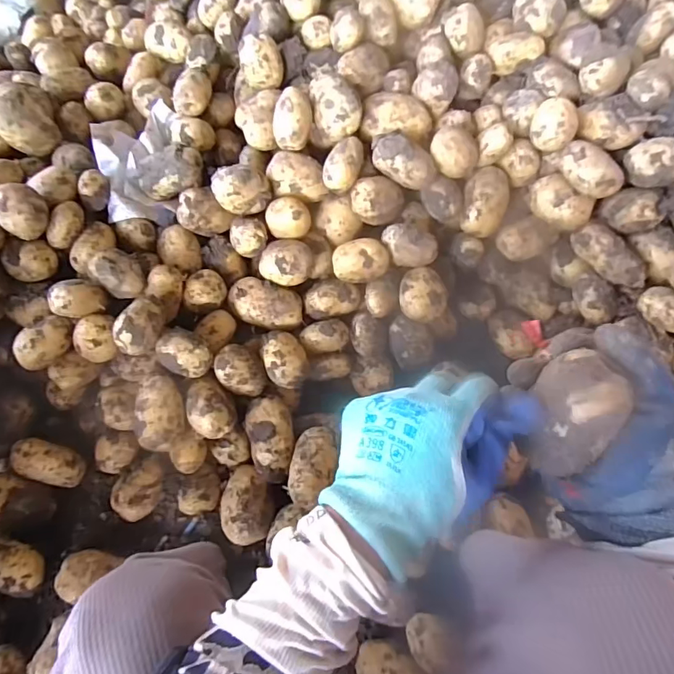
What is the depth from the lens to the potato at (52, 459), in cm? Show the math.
Edge pixels: (10, 452), (84, 474)
Physical size across the view ≈ 12.3 cm
Apparent size = sqrt((84 - 10)^2 + (474 - 452)^2) = 77 px
Focal length ≈ 480 px
Distance = focal length * physical size / apparent size = 480 * 12.3 / 77 = 76.7 cm
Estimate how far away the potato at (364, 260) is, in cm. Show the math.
Edge pixels: (331, 260), (390, 260)
Physical size across the view ≈ 9.5 cm
Apparent size = 390 - 331 = 59 px
Distance = focal length * physical size / apparent size = 480 * 9.5 / 59 = 77.3 cm
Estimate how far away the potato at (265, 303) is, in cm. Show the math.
Edge pixels: (228, 293), (303, 315)
Physical size across the view ≈ 13.0 cm
Apparent size = sqrt((303 - 228)^2 + (315 - 293)^2) = 78 px
Distance = focal length * physical size / apparent size = 480 * 13.0 / 78 = 80.0 cm
